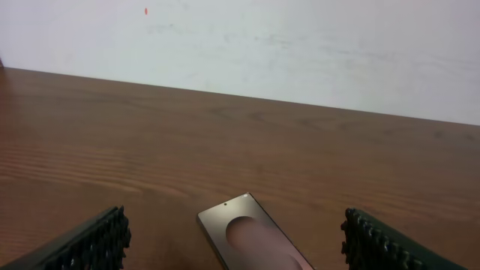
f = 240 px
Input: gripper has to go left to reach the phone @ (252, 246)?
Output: No
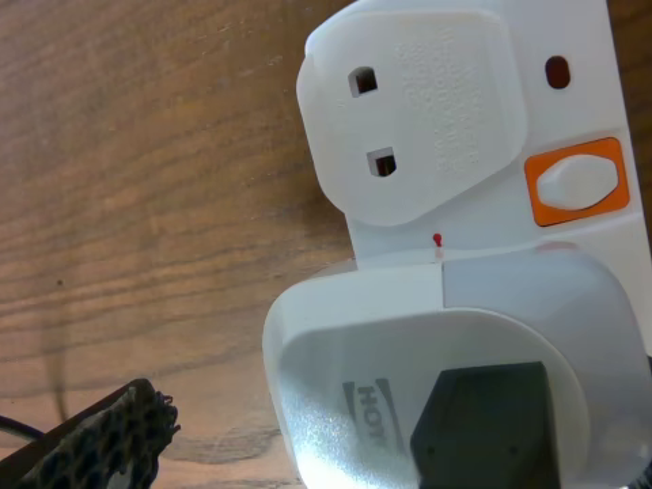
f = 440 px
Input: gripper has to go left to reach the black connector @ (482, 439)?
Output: No
